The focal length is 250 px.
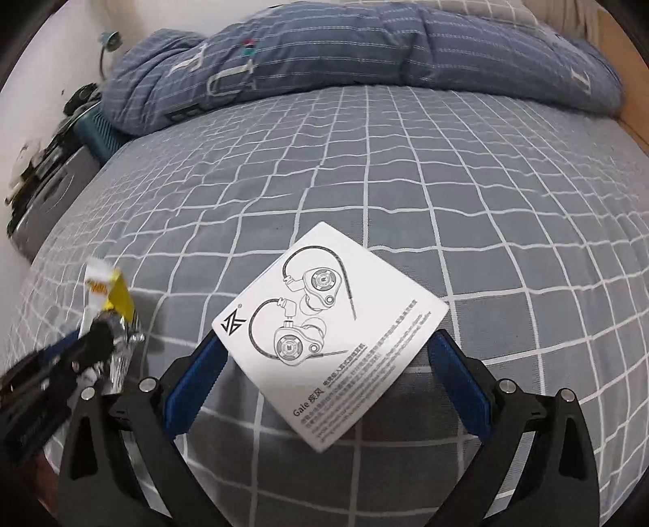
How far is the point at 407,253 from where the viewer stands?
151 mm

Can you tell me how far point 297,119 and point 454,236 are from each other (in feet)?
1.074

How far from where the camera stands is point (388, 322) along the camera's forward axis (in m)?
0.085

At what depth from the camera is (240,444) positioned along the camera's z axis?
0.097 m

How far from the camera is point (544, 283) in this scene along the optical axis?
0.117 metres

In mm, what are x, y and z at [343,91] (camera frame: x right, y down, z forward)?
(27, -367, 437)

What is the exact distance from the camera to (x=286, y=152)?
0.278m

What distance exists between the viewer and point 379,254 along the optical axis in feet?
0.504

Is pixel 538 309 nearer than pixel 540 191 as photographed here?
Yes

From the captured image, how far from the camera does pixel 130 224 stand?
24.5 centimetres

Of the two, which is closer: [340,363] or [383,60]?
[340,363]

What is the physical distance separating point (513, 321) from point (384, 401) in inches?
3.27

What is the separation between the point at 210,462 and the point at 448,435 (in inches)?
4.80

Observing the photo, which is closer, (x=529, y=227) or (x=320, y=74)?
(x=529, y=227)

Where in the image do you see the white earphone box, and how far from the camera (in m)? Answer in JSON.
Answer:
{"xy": [329, 324], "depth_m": 0.088}

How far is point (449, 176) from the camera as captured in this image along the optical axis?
7.89 inches

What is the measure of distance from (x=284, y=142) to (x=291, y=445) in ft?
1.068

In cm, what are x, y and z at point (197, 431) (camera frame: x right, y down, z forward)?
(-7.5, 9.4, 10.2)
